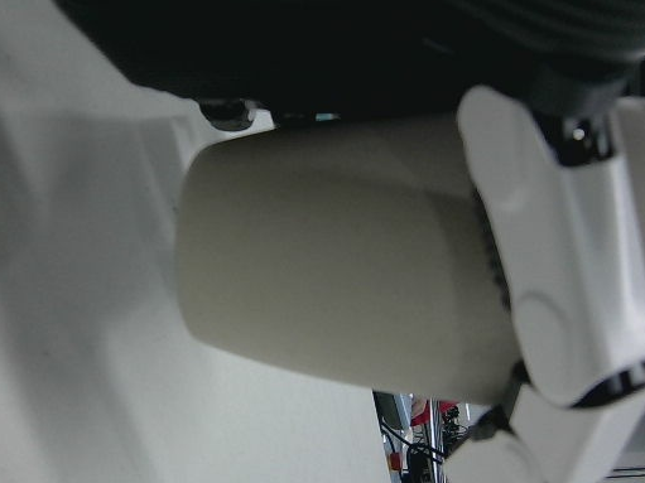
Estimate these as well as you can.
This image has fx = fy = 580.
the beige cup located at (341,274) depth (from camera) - 10.7 centimeters
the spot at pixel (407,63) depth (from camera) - 9.3 centimeters
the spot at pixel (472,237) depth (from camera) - 10.1 centimeters
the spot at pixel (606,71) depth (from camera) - 7.0 centimeters
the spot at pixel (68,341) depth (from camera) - 15.4 centimeters
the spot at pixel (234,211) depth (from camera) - 11.8 centimeters
